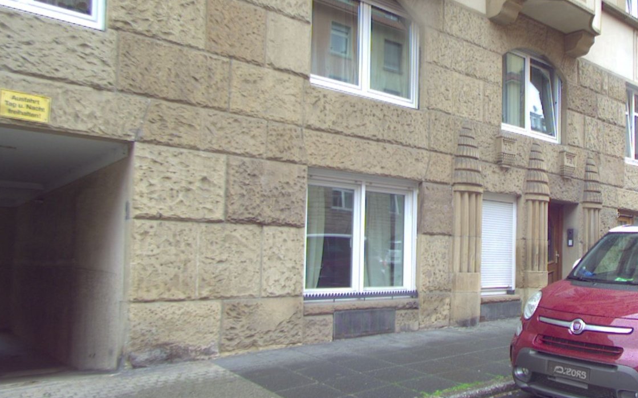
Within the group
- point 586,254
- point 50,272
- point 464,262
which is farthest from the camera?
point 50,272

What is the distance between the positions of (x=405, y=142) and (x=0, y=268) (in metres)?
10.3

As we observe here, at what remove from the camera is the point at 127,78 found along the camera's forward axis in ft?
20.4

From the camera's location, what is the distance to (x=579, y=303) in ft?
14.0

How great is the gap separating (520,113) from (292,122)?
5.49 meters

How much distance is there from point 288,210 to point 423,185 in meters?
2.35

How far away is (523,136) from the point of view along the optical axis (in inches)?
385

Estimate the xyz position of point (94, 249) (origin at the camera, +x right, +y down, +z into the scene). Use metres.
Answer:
(-2.74, 0.61, 7.45)

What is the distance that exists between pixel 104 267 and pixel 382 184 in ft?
12.3

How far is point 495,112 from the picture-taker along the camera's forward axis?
9.39 m

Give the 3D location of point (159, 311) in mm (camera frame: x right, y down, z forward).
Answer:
(-1660, 1150, 6215)

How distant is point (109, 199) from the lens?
7.00 meters

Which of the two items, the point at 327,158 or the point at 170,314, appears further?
the point at 327,158

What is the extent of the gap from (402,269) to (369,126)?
2.20 meters

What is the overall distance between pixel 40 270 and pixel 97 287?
158 inches

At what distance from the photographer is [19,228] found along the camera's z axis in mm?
13100

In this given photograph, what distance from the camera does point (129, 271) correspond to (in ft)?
20.3

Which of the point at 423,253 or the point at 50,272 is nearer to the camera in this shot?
the point at 423,253

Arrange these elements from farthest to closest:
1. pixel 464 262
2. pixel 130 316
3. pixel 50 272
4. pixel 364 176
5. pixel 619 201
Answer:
pixel 619 201 → pixel 50 272 → pixel 464 262 → pixel 364 176 → pixel 130 316

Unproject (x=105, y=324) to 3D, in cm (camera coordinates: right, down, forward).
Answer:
(-241, 139, 682)

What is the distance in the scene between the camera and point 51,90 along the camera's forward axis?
19.2 feet

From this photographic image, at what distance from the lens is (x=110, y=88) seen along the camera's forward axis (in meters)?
6.13

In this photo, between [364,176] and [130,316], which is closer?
[130,316]
